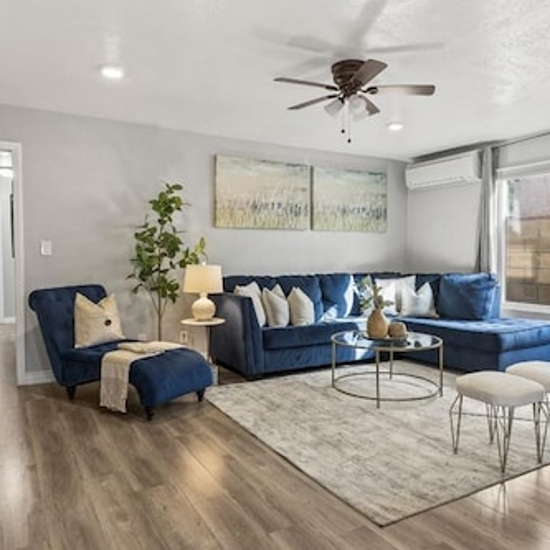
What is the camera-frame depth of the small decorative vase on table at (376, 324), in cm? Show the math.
Edges: (377, 308), (377, 340)
Real span across the line of sight ~ 25.5 cm
Apparent span = 340 - 308 = 32 px
Focal length ~ 500 px
Depth = focal length * real span / apparent span = 500 * 25.5 / 32 = 398.4 cm
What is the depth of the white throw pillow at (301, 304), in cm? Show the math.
Edges: (297, 287), (302, 326)
Real span across the line of sight ~ 38.9 cm
Apparent span = sqrt((302 - 297)**2 + (326 - 287)**2) = 39 px
Depth = focal length * real span / apparent span = 500 * 38.9 / 39 = 498.7 cm
